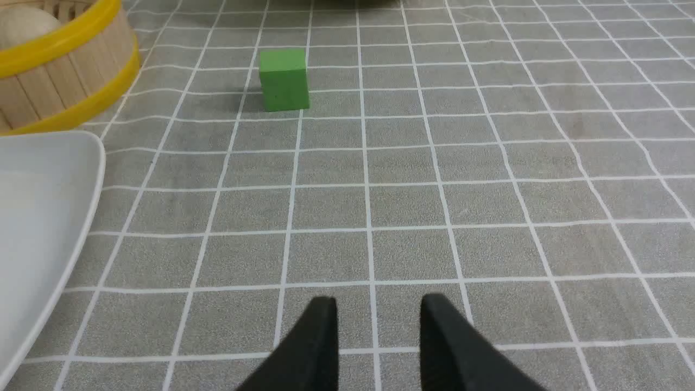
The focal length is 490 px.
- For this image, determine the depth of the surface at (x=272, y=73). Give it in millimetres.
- Around 372 mm.
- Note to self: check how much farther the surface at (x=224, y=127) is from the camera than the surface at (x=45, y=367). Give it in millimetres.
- That's about 144 mm.
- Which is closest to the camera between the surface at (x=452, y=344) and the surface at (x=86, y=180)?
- The surface at (x=452, y=344) is nearer.
